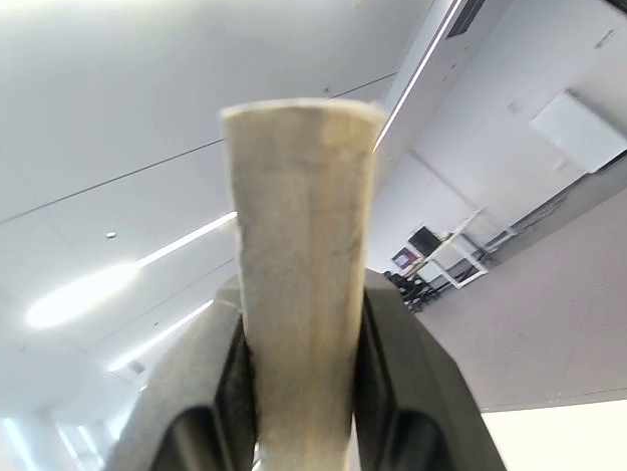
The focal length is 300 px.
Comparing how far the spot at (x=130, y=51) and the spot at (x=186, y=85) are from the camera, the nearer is the spot at (x=130, y=51).
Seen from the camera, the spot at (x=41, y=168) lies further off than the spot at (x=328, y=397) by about 1.54m.
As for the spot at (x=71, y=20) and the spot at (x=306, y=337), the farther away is the spot at (x=71, y=20).
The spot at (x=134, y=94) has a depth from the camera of 1.71m.
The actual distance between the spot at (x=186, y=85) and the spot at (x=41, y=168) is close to 0.91m.
